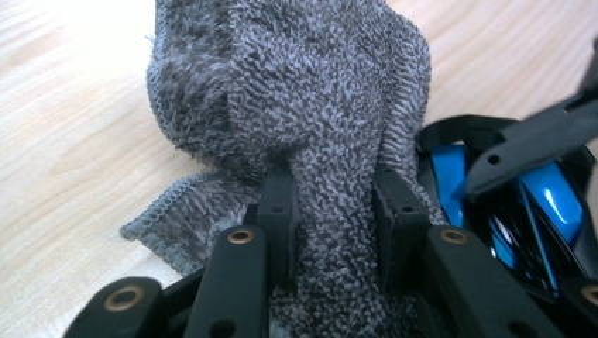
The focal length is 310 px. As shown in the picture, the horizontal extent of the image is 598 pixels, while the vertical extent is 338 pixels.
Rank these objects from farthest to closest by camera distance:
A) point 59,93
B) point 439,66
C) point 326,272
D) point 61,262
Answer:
point 439,66, point 59,93, point 61,262, point 326,272

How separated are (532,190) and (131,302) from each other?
0.13 metres

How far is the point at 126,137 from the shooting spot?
129 millimetres

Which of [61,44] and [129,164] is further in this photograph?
[61,44]

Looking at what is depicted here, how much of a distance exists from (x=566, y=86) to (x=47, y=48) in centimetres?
27.6

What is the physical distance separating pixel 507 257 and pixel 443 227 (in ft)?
0.12

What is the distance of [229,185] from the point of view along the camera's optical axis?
0.09 meters

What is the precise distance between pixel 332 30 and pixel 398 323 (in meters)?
0.08

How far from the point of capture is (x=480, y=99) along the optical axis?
0.16 metres

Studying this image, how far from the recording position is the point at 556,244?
10.0 cm

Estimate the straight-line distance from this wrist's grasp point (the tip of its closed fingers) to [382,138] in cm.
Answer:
3.0

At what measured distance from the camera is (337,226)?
0.261 feet

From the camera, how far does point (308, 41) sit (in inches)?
3.44

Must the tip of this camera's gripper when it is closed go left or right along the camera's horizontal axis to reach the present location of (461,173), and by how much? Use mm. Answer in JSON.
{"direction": "right", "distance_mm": 46}

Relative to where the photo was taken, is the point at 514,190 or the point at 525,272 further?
the point at 514,190

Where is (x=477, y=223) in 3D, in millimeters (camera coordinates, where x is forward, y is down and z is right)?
(100, 18, 58)

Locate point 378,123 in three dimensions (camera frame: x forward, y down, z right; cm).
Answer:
(9.2, -1.4, 2.4)

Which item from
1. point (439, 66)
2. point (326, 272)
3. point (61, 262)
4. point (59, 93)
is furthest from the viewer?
point (439, 66)

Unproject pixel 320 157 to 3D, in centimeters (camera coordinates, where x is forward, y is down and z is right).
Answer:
(8.2, -0.3, 0.6)

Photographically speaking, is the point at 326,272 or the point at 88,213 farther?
the point at 88,213

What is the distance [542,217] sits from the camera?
0.10 metres

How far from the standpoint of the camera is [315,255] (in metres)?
0.08

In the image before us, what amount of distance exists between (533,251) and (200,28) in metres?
0.12

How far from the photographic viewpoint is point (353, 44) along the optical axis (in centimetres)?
9.4

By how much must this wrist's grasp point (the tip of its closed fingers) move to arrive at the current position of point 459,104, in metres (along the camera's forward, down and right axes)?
(0.046, -0.041, 0.074)

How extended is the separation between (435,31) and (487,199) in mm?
123

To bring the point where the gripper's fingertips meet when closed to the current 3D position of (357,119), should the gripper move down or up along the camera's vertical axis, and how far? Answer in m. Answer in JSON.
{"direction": "up", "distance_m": 0.022}
